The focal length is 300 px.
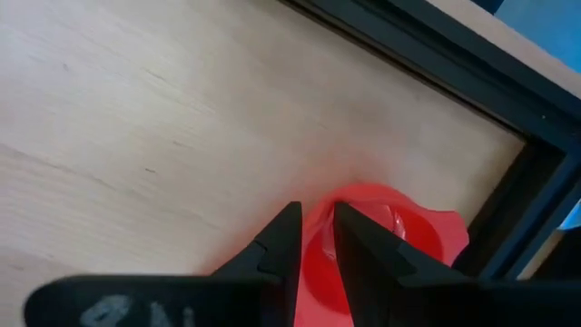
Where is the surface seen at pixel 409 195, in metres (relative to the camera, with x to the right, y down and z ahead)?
(0.059, 0.015, 0.143)

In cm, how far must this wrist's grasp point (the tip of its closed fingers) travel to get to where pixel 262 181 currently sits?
3.4

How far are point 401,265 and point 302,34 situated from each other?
0.304 ft

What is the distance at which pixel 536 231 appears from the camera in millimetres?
138

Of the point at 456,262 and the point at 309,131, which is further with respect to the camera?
the point at 456,262

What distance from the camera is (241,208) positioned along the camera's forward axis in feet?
0.445

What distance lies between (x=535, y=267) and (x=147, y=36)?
22.0 cm

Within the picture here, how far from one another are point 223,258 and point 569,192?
0.161 meters

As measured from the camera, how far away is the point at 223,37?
114mm

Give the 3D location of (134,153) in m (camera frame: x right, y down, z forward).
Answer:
(-0.065, -0.004, 0.123)

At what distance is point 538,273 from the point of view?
0.519 feet

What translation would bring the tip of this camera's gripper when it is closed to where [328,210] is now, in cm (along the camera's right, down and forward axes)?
(0.7, 0.2, 2.4)

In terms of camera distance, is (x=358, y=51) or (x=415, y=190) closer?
(x=358, y=51)

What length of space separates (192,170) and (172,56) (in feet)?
0.153

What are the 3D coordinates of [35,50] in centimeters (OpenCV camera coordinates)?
(-9.4, -4.2, 10.8)

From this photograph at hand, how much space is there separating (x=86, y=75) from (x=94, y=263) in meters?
0.085

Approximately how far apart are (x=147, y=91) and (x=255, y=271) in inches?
3.60

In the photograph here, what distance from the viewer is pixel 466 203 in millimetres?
148

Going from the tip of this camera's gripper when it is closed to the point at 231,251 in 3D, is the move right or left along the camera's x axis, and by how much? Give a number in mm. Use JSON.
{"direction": "left", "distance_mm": 38}

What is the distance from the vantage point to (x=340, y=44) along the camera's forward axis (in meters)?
0.119

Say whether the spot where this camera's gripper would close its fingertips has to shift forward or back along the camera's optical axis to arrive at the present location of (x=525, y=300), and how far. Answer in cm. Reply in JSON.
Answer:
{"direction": "back", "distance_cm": 7.5}

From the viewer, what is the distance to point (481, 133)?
0.137 metres

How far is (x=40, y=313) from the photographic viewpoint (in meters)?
0.035

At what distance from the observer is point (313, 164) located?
133 mm
